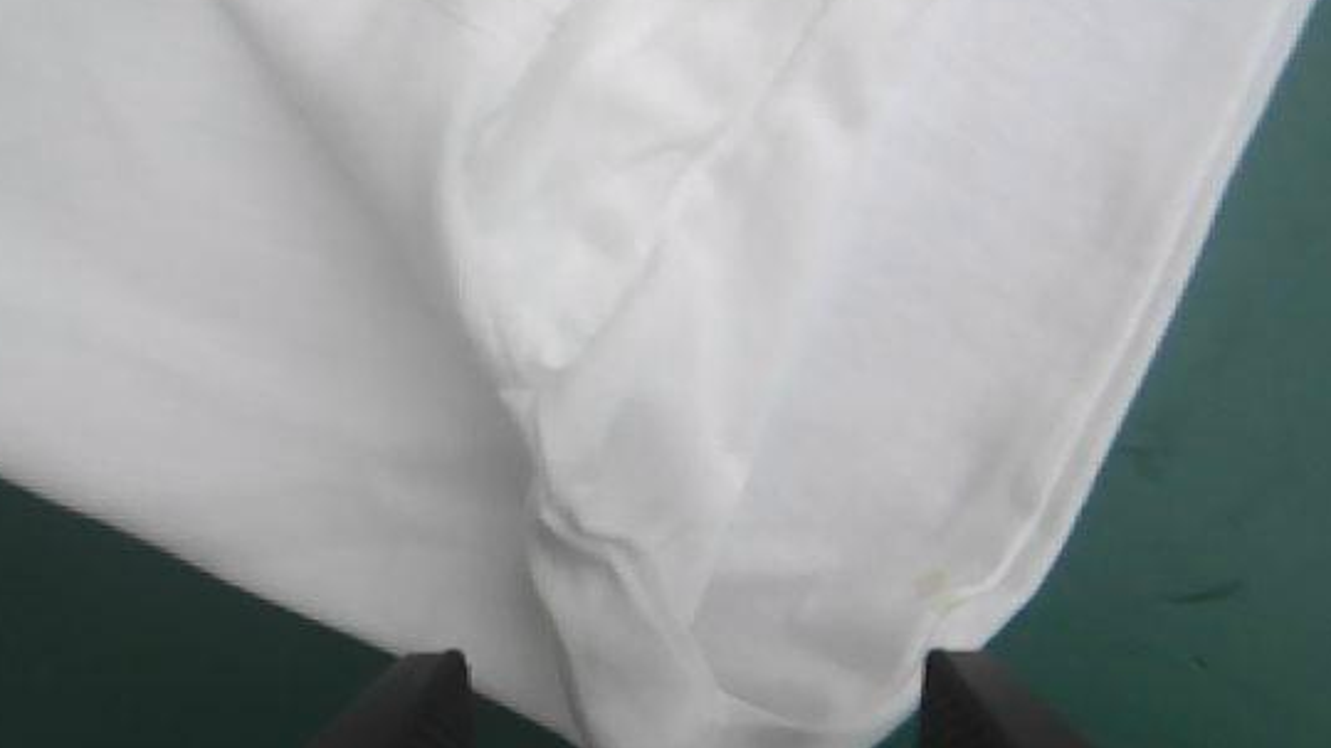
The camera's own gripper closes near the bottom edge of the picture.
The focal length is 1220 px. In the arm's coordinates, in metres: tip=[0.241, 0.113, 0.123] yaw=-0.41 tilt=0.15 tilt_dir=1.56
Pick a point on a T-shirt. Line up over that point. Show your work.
T-shirt: pixel (749, 727)
Going straight down, the gripper lands at: (700, 586)
Gap right in the picture ≈ 0.007 m
Gap up in the picture ≈ -0.018 m
Picture right, in the arm's axes = (cos(yaw), sin(yaw)) = (cos(-0.41), sin(-0.41)) = (0.917, -0.399)
Picture up, in the arm's axes = (-sin(yaw), cos(yaw)) = (0.399, 0.917)
Move = gap right · picture right + gap up · picture up = 0.007 · (0.917, -0.399) + (-0.018) · (0.399, 0.917) = (-0.001, -0.019) m
Goal = tip + move = (0.241, 0.113) + (-0.001, -0.019) = (0.240, 0.094) m
Distance to move = √((-0.001)² + (-0.019)²) = 0.019 m
Lined up before the move (within 0.02 m)? 0.019 < 0.02, so yes
